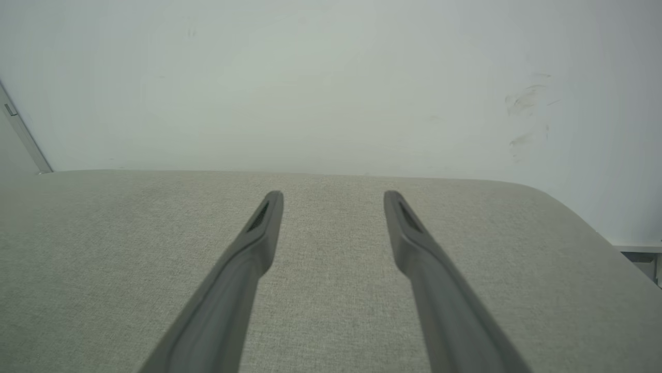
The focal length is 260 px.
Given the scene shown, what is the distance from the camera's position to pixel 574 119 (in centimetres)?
54.5

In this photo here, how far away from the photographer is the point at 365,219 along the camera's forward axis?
13.57 inches

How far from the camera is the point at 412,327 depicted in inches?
8.55

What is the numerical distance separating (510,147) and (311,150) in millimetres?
481

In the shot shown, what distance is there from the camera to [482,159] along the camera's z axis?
0.611 metres

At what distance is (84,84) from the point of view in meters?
0.634

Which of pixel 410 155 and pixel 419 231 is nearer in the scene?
pixel 419 231

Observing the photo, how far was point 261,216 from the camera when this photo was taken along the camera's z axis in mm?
93

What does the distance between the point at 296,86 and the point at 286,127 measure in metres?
0.103

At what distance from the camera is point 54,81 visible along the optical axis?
2.096 feet

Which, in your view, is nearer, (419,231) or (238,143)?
(419,231)

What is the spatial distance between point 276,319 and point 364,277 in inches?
3.73

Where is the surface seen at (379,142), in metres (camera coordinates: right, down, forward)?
(0.124, -0.101, 0.619)

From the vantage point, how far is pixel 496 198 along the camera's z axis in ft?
1.319

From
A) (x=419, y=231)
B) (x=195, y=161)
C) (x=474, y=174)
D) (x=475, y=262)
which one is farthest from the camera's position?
(x=195, y=161)

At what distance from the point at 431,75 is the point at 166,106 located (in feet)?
2.125

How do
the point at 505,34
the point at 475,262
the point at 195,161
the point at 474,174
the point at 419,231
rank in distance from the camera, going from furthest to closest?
the point at 195,161 > the point at 474,174 > the point at 505,34 > the point at 475,262 > the point at 419,231

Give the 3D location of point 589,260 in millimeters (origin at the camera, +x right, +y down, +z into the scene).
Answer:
(311, 92, 284)

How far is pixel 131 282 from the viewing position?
257mm

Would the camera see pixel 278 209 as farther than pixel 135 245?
No

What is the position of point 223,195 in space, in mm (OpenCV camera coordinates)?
(-171, 19, 407)

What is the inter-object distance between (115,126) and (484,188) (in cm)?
92.0

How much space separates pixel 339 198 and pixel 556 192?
24.39 inches
